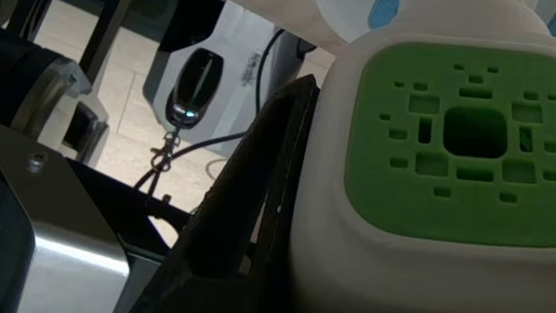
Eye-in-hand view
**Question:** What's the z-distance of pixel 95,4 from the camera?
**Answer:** ~786mm

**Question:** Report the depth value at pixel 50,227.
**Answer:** ~359mm

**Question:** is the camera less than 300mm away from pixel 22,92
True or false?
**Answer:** false

